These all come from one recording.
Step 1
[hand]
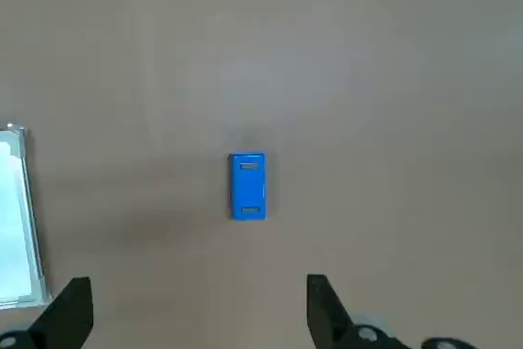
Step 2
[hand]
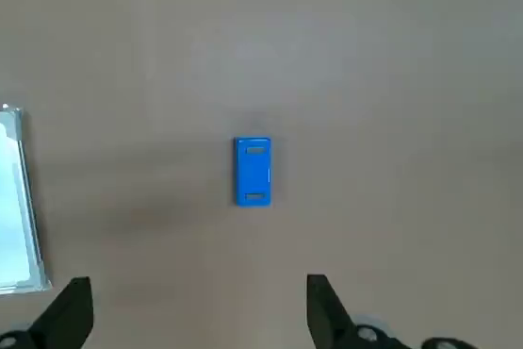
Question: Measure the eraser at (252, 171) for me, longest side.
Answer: 11.1 cm

